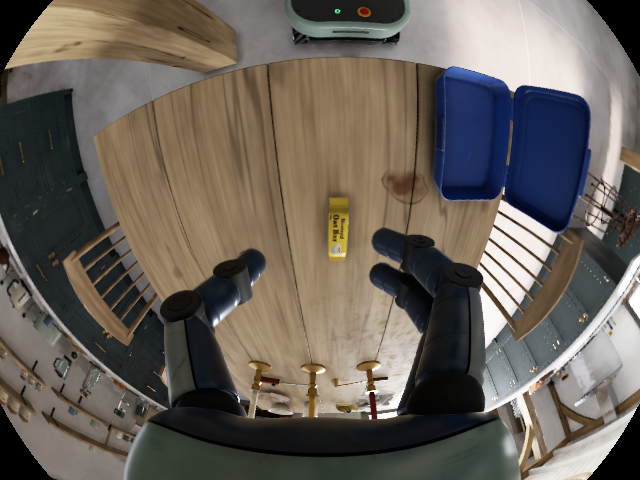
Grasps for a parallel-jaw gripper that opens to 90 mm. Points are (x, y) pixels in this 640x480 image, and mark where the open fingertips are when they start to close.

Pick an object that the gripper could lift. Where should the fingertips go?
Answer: [[322, 230], [352, 230]]

